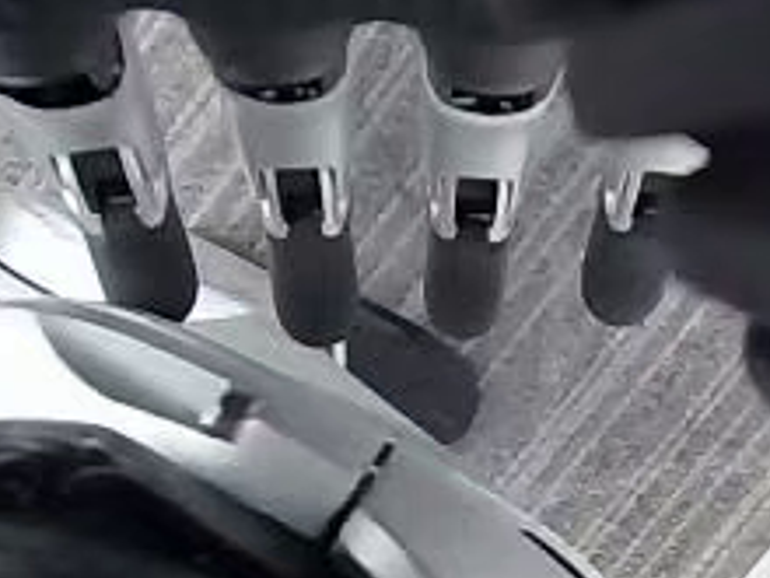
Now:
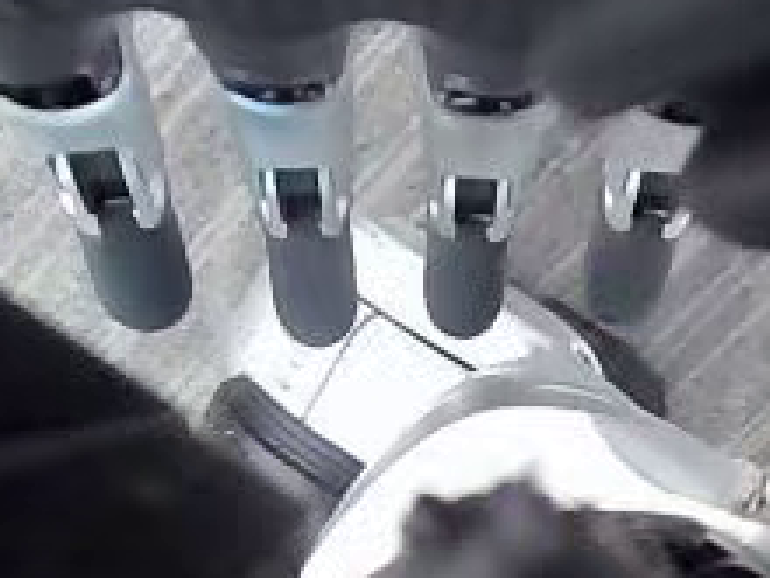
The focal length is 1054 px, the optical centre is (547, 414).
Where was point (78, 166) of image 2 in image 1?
on the gripper
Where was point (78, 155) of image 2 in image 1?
on the gripper
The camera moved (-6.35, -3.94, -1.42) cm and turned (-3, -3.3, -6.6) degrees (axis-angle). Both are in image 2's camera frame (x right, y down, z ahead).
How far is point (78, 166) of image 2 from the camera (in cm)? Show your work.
Match in image 1: it moves with the camera, so can't triangulate
Depth ≈ 14.0 cm
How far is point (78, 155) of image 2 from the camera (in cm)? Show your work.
Match in image 1: it moves with the camera, so can't triangulate
Depth ≈ 13.6 cm
